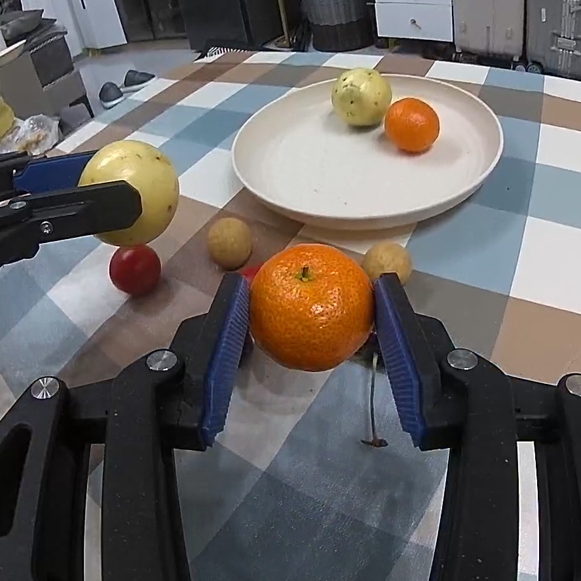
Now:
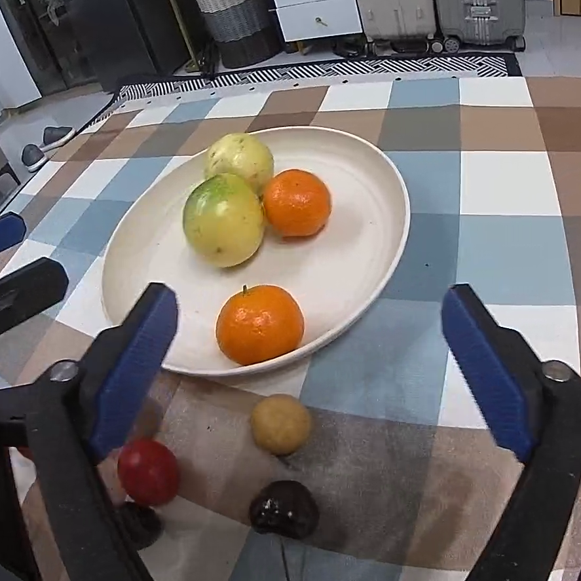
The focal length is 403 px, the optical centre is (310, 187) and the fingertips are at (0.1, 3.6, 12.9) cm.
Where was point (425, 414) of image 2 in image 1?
[500, 285]
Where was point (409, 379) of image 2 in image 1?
[490, 258]
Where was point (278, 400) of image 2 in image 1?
[389, 244]
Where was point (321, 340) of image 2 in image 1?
[420, 216]
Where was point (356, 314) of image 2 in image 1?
[450, 207]
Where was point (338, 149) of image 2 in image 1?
[446, 99]
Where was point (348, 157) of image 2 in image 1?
[454, 106]
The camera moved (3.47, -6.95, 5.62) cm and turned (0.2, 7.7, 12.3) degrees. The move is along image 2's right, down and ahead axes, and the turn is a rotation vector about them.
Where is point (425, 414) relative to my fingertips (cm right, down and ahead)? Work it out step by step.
In image 1: (500, 285)
Lens distortion: too large to triangulate
Depth ≈ 15.8 cm
Right of the camera ≈ 5.3 cm
Down from the camera ≈ 10.4 cm
From the fingertips = (right, down, depth) − fingertips = (5.3, 10.4, 15.8) − (0.1, 3.6, 12.9) = (5.2, 6.8, 2.9) cm
Would closing now pinch that exact spot? no
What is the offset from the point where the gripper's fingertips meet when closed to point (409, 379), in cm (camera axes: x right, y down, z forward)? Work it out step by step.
In image 1: (490, 258)
Lens distortion: too large to triangulate
Depth ≈ 17.5 cm
Right of the camera ≈ 4.8 cm
Down from the camera ≈ 9.3 cm
From the fingertips = (right, down, depth) − fingertips = (4.8, 9.3, 17.5) − (0.1, 3.6, 12.9) = (4.7, 5.7, 4.6) cm
Would closing now pinch that exact spot? no
